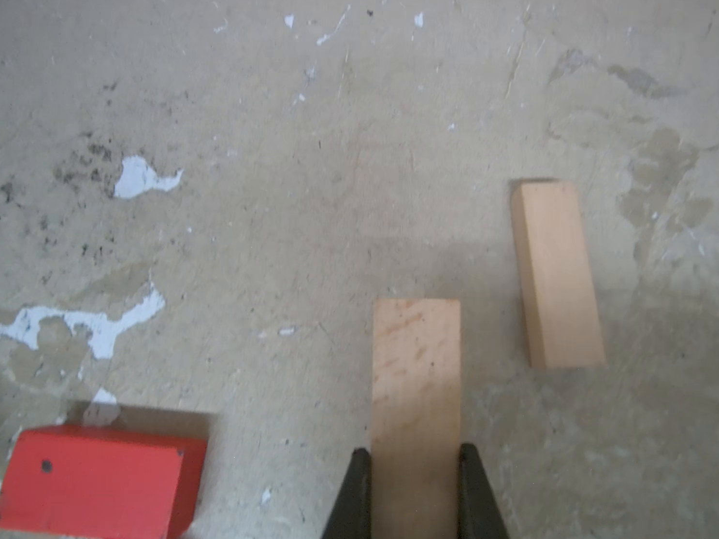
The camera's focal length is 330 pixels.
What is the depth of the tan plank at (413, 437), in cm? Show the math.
True span ≈ 2.2 cm
Opposite edges: (370, 437), (459, 437)
Span in the image = 459 - 370 = 89 px
Distance = focal length * true span / span in the image = 330 * 2.2 / 89 = 8.2 cm
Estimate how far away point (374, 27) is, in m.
0.180
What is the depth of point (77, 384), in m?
0.134
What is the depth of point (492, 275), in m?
0.151
